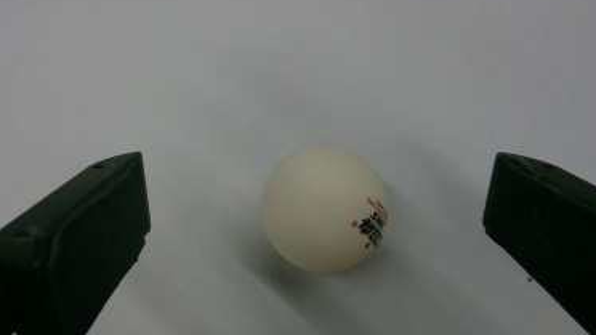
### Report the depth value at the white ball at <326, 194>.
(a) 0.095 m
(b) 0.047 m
a

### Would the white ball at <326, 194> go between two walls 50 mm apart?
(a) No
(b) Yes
b

